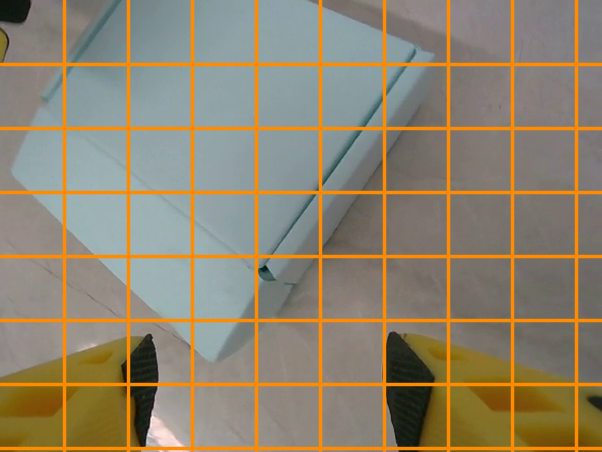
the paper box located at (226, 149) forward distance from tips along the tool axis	87 millimetres.
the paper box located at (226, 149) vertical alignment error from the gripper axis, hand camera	Up by 20 millimetres.
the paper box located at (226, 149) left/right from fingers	Left by 16 millimetres.
